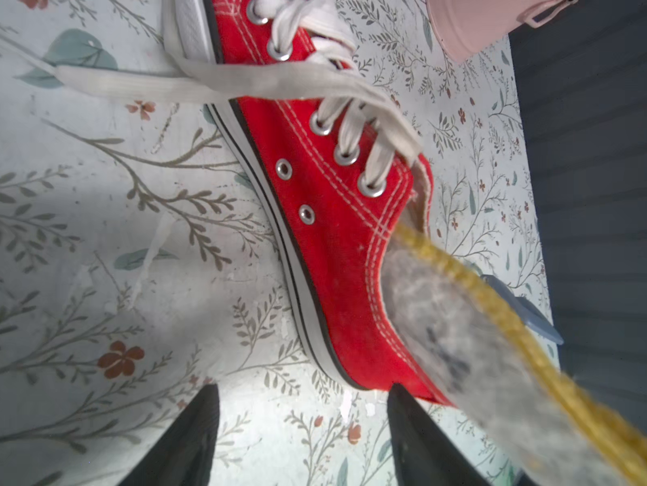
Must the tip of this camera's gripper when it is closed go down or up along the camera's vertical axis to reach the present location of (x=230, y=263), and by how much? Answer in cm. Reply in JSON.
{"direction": "up", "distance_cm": 4.1}

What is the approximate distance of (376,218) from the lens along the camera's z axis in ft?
0.336

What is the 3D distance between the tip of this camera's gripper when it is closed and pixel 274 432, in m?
0.066

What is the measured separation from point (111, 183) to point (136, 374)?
2.92 inches

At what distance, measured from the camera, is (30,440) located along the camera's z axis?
8.4 cm

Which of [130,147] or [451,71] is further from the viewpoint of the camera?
[451,71]

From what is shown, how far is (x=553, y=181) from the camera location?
1.610 feet

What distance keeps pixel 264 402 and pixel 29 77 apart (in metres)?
0.163

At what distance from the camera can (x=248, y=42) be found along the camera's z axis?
108 mm

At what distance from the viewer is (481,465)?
10.78 inches

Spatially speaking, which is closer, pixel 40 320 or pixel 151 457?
pixel 151 457

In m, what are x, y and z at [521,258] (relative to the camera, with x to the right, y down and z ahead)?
(0.268, 0.020, 0.396)

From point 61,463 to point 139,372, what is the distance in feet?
0.110

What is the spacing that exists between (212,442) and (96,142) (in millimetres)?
115

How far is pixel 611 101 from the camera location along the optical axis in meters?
0.433

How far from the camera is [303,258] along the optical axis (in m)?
0.129

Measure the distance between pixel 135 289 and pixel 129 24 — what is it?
0.111 meters

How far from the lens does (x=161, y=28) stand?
0.124 meters

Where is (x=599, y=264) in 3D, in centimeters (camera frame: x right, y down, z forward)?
(42.5, 3.1, 46.2)

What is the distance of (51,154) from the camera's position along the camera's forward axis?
0.308ft

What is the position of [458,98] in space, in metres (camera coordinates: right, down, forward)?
(0.150, -0.152, 0.321)

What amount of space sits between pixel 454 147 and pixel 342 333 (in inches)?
10.15

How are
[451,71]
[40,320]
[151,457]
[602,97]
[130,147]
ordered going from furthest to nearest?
[602,97] > [451,71] > [130,147] > [40,320] > [151,457]

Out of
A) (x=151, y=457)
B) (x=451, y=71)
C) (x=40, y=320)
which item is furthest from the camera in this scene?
(x=451, y=71)

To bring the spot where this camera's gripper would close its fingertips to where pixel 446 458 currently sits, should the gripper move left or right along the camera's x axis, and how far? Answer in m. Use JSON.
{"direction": "right", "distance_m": 0.037}

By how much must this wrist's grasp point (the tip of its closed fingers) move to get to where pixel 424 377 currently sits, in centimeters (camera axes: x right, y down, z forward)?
(4.6, -0.2, 1.3)

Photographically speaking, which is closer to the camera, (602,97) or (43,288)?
(43,288)
